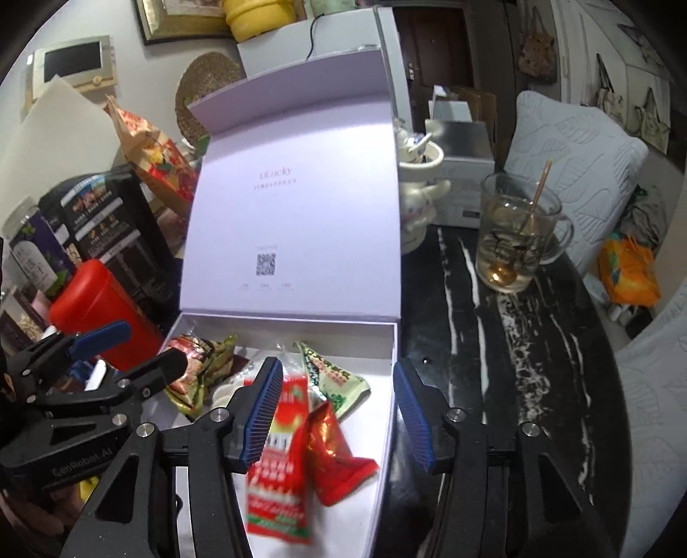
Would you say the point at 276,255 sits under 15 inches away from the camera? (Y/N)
Y
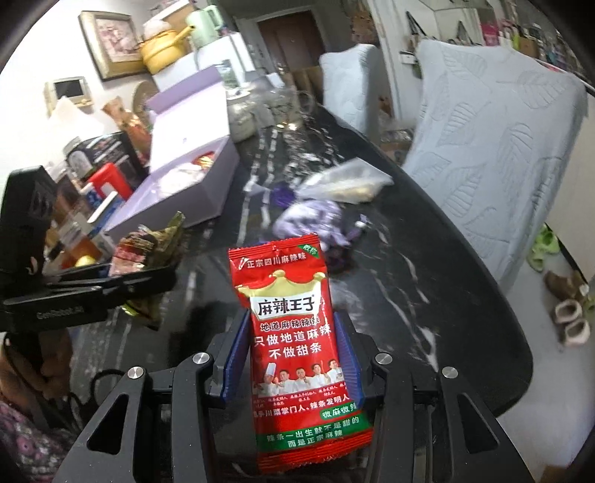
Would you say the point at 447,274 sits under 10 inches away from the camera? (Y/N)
Y
